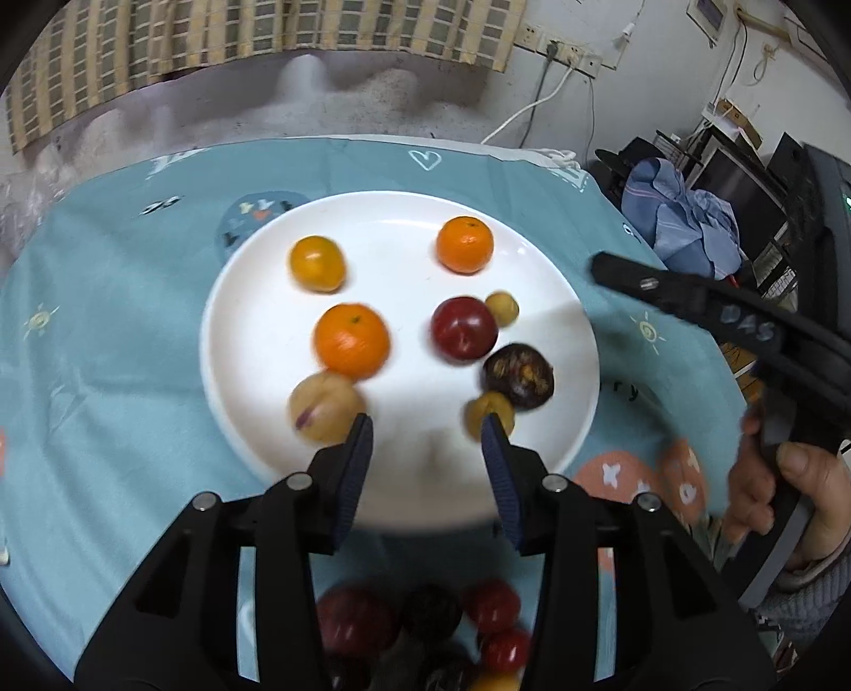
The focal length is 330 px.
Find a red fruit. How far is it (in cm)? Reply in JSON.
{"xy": [465, 329], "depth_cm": 18.7}
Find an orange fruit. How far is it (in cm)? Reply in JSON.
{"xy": [350, 337], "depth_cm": 16.8}
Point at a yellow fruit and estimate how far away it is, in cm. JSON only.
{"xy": [317, 264], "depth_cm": 19.9}
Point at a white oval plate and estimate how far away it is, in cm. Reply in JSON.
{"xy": [426, 478], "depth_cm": 16.4}
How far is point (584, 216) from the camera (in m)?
0.361
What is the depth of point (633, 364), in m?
0.239
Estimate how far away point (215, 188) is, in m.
0.266
